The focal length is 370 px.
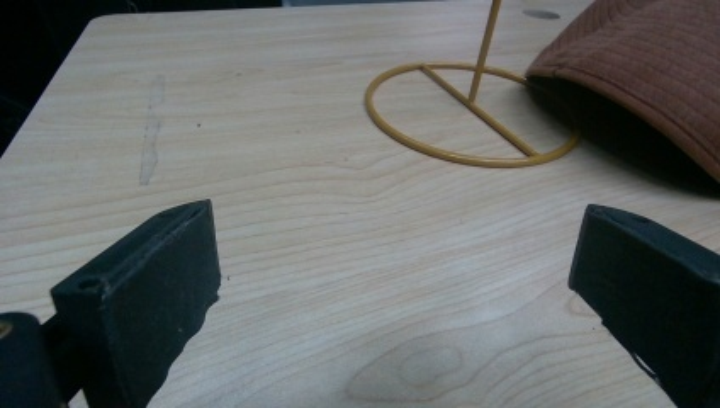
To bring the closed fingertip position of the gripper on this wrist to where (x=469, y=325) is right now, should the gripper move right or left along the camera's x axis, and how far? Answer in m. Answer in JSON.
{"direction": "right", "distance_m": 0.034}

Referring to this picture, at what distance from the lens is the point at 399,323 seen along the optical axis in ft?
0.474

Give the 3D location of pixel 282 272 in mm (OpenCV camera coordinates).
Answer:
(-34, 30, 161)

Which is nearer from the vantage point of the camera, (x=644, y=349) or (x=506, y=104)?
(x=644, y=349)

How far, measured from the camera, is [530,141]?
24.8 cm

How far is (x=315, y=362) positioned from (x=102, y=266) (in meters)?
0.090

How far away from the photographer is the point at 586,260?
0.087 metres

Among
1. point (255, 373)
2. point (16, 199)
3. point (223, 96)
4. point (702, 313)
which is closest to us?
point (702, 313)

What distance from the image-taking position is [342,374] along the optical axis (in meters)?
0.129

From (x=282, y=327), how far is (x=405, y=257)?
0.062m

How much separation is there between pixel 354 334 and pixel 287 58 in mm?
286

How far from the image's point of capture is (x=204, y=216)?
83mm

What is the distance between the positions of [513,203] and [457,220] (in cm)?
3.7

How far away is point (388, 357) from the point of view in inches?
5.29

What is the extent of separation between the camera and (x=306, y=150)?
23.2 cm

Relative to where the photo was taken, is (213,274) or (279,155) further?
(279,155)

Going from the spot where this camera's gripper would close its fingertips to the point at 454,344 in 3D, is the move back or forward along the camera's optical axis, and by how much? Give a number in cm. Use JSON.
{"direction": "forward", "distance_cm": 2.5}

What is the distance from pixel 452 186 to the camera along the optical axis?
211 mm

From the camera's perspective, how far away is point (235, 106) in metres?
0.273

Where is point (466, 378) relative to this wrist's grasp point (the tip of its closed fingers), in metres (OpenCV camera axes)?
(0.028, 0.054, 0.016)

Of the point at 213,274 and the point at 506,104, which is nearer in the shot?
the point at 213,274

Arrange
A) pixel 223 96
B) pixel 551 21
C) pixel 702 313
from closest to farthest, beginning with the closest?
pixel 702 313
pixel 223 96
pixel 551 21

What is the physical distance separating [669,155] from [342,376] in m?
0.260

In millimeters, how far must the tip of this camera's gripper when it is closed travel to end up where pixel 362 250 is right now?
61

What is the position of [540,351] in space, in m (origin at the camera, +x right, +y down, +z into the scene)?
(0.068, 0.055, 0.138)

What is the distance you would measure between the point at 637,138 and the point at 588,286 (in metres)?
0.233

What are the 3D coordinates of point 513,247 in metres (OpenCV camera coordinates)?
(0.074, 0.021, 0.177)
